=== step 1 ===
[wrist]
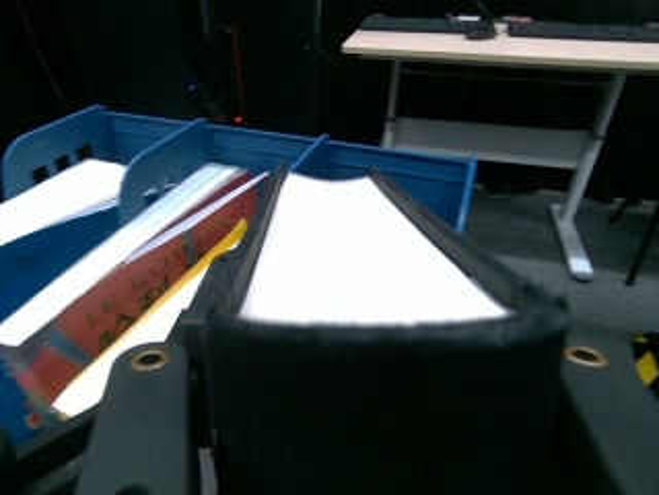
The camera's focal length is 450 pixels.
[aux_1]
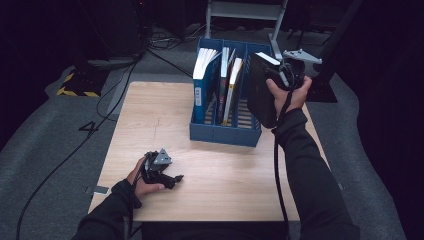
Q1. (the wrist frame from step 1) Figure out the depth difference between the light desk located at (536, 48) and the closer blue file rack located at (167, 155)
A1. 109.4 centimeters

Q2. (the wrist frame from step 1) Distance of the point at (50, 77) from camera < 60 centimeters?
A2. no

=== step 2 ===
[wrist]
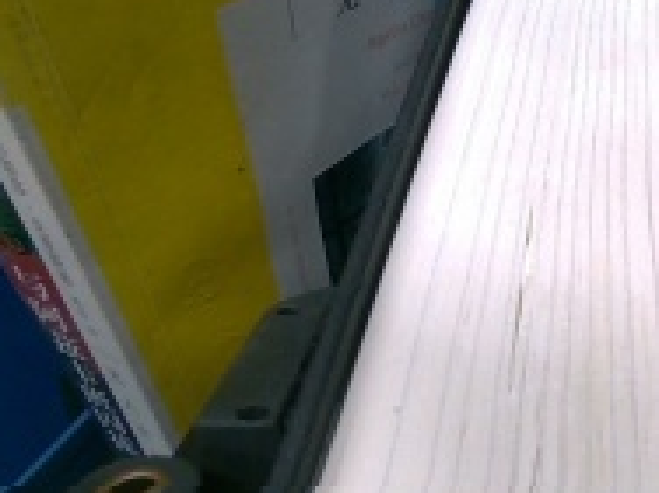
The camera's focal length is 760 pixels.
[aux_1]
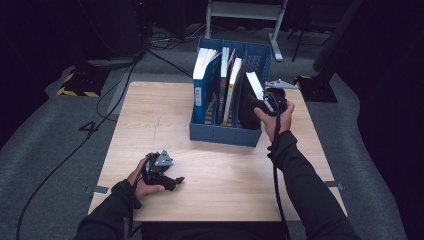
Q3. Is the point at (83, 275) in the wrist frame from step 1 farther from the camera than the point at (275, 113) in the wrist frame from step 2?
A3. yes

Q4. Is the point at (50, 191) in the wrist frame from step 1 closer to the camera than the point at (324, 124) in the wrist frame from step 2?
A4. no

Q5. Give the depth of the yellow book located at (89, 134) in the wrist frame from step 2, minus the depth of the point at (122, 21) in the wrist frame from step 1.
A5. -92.9 centimeters

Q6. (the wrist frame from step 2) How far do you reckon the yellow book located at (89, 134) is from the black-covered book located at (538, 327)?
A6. 8.4 centimeters

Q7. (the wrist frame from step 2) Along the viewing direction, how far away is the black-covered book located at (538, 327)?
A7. 7.9 centimeters

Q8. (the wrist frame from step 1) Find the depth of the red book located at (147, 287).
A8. 21.6 centimeters

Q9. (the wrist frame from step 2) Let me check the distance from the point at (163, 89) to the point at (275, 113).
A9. 2.8 centimeters

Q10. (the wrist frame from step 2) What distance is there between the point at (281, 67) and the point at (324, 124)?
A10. 2.0 centimeters

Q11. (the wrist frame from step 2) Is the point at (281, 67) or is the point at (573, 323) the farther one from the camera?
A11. the point at (281, 67)

